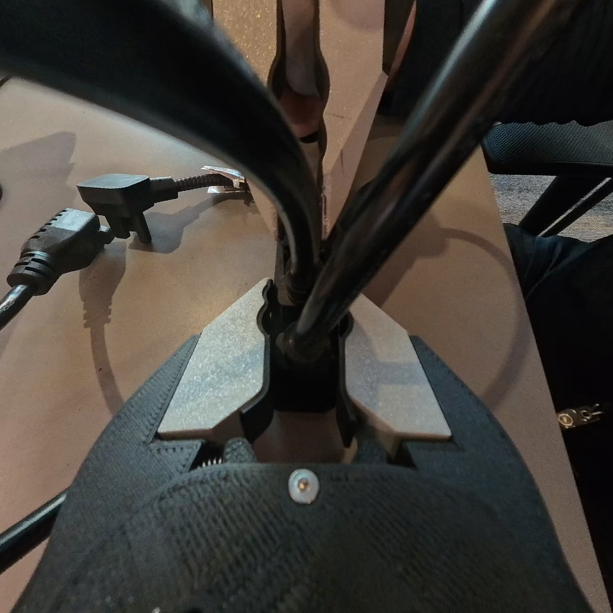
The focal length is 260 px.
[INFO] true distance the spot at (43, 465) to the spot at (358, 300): 19.0 centimetres
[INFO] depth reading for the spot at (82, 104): 25.3 centimetres
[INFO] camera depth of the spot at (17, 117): 24.7 centimetres
